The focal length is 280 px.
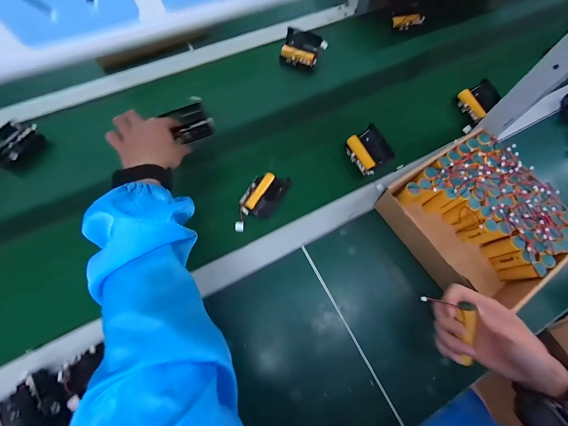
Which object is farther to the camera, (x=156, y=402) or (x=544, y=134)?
(x=544, y=134)

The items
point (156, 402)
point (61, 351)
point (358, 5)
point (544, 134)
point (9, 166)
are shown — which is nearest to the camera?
point (156, 402)

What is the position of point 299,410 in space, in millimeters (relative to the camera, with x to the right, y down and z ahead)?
(22, 260, 377)

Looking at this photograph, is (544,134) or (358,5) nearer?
(544,134)

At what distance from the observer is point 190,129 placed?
0.450 m

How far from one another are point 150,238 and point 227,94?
48.2 cm

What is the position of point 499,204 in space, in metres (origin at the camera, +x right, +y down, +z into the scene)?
(0.335, -0.013, 0.418)

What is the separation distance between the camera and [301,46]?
1.988 feet

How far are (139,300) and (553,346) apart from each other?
622mm

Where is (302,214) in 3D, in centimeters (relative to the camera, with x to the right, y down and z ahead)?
(3.7, 0.2, 54.2)

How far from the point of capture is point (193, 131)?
459 millimetres

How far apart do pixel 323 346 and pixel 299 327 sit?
44 mm

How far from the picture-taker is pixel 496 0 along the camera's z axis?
80.5 cm

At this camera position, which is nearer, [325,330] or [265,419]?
[265,419]

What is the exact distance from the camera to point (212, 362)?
0.273 metres

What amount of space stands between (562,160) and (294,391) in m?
0.703

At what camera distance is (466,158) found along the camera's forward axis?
447mm

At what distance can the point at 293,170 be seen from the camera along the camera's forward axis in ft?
1.802

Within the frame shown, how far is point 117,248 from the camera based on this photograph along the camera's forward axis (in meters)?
0.281

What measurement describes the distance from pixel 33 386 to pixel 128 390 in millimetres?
241

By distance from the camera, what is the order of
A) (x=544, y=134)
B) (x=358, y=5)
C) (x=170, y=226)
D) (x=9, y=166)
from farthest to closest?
(x=358, y=5), (x=544, y=134), (x=9, y=166), (x=170, y=226)

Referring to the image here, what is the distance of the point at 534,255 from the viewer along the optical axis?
39.2cm

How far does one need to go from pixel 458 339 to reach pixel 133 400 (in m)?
0.329
